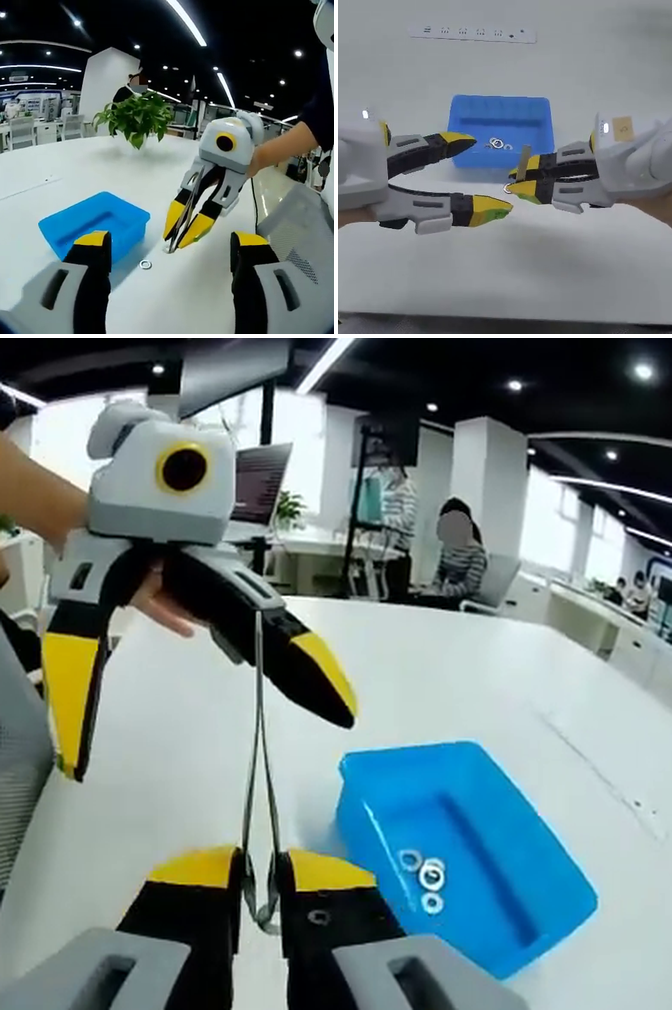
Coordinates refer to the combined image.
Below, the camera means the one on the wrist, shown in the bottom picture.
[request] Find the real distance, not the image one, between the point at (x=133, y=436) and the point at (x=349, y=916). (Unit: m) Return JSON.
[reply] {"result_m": 0.199}
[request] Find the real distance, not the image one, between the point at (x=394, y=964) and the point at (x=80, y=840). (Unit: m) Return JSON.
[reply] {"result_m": 0.217}
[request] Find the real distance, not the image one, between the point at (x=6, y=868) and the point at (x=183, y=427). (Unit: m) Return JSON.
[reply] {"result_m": 0.299}
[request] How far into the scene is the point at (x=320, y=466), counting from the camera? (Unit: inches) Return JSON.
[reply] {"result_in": 155.0}
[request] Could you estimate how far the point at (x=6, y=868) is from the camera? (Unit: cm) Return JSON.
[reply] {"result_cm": 14.3}
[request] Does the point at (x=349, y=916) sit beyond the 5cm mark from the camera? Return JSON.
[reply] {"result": true}
